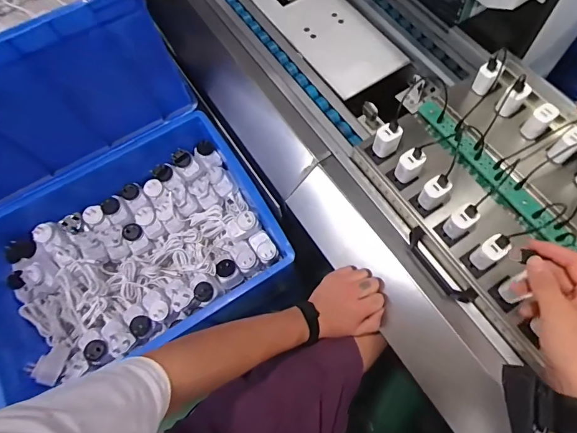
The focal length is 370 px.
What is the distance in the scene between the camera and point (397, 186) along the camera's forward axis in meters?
0.601

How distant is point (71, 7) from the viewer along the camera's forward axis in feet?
1.795

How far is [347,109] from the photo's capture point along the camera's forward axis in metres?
0.739

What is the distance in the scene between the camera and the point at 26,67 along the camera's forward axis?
64.1 centimetres

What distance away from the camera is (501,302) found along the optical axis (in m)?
0.515

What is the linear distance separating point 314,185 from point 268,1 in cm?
51.3

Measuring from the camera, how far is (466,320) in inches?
21.04

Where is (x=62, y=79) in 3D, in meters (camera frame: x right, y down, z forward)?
(-0.439, -0.267, 0.764)

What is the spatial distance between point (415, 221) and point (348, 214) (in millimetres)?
115

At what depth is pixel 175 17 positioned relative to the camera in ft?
2.965

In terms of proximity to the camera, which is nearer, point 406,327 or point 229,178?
point 406,327

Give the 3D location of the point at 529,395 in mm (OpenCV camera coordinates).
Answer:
(232, 172, 338)

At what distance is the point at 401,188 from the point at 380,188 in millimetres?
37

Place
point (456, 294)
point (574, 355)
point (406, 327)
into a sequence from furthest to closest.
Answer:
1. point (406, 327)
2. point (456, 294)
3. point (574, 355)

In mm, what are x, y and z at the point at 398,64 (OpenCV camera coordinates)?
(235, -324, 772)

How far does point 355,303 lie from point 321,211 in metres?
0.175

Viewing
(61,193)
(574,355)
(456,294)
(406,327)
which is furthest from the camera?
(61,193)

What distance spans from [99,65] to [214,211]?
0.349m

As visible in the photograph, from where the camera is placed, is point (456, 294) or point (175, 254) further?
point (175, 254)

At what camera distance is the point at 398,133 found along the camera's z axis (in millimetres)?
585

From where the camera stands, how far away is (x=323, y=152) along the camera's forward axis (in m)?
0.670

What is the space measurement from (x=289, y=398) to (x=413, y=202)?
362 millimetres
